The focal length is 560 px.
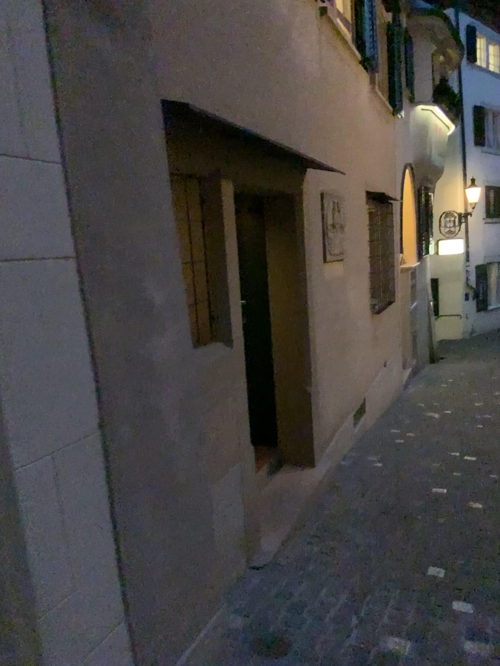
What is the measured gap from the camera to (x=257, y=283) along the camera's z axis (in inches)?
171

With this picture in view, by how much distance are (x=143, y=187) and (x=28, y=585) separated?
984 millimetres

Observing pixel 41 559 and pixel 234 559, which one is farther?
pixel 234 559

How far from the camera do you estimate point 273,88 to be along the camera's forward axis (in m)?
3.63

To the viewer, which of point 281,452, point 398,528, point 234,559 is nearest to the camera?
point 234,559

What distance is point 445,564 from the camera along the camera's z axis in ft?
10.1

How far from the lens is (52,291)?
1.18 metres

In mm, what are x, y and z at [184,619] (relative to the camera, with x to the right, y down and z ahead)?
(-184, 845, 1597)

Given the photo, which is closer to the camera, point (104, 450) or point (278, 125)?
point (104, 450)

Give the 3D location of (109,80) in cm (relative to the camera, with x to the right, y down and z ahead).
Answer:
(-35, -61, 138)

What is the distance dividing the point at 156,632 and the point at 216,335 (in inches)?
62.2

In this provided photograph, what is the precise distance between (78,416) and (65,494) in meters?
0.17

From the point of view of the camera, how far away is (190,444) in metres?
1.68

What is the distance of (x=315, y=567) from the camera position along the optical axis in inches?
119

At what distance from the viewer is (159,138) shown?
160 cm

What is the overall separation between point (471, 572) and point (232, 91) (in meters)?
2.89

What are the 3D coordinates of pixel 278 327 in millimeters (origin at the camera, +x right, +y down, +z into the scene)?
(228, 16, 4254)

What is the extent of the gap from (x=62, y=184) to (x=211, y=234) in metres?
1.63

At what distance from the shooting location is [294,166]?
369 cm

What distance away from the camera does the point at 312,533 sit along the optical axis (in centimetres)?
348

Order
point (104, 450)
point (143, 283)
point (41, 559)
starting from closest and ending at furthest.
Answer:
1. point (41, 559)
2. point (104, 450)
3. point (143, 283)

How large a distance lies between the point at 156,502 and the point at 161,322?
48 cm

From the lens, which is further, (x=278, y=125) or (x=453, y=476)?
(x=453, y=476)
